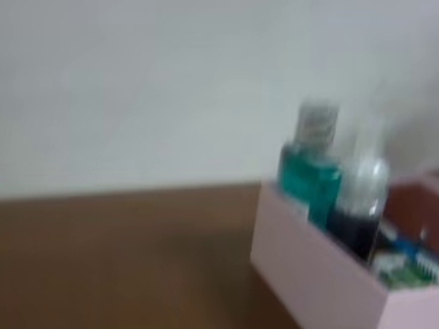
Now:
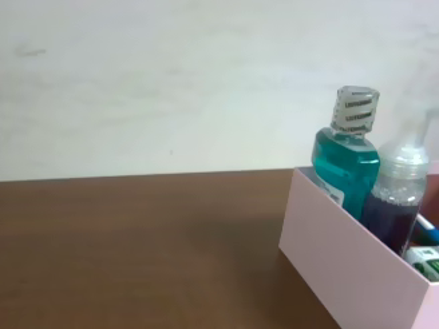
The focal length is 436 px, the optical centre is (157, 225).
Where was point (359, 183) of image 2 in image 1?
[322, 198]
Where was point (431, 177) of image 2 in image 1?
[393, 187]
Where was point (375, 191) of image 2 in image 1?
[338, 206]
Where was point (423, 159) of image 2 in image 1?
[383, 173]
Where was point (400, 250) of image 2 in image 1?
[365, 260]
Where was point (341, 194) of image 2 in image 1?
[307, 208]
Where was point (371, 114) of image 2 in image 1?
[331, 129]
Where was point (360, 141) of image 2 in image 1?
[322, 156]
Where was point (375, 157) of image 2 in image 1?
[336, 172]
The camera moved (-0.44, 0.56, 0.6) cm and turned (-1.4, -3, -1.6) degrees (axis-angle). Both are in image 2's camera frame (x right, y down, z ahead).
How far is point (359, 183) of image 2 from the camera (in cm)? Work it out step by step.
Same point in image 1: (322, 198)
Lens distortion: small
Corrected for the turn = (322, 198) rotated by (1.4, 3, 1.6) degrees = (350, 192)
Parallax in x = 350 - 359 = -9 px, too small to triangulate
Estimated depth ≈ 36.4 cm
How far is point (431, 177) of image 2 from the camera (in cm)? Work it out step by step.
Same point in image 1: (393, 187)
Lens distortion: small
Corrected for the turn = (393, 187) rotated by (1.4, 3, 1.6) degrees = (425, 182)
Parallax in x = 425 - 431 = -6 px, too small to triangulate
Estimated depth ≈ 45.0 cm
